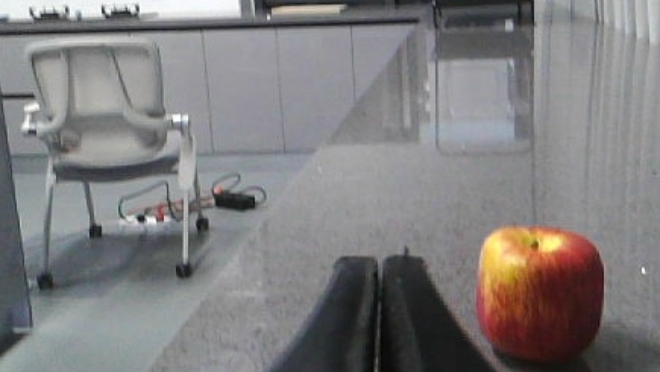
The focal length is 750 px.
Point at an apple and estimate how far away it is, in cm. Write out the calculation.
Location: (542, 295)
Edge pixels: (534, 363), (544, 227)
Size in pixels = √((544 - 534)² + (363 - 227)²) = 136 px
Real size ≈ 7.4 cm
Depth = focal length × real size / size in pixels = 750 × 7.4 / 136 = 40.8 cm
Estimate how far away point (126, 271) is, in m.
2.817
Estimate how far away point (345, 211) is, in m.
0.694
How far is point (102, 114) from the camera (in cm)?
261.2
